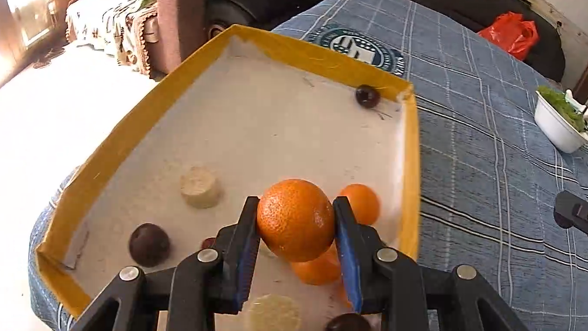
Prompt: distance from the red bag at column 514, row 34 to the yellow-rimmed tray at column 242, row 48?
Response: About 114 centimeters.

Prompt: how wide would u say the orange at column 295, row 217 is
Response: 3 centimeters

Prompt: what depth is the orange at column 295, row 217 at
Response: It's about 10 centimeters away.

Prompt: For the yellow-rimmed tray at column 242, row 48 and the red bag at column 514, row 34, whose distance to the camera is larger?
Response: The red bag, I'd say.

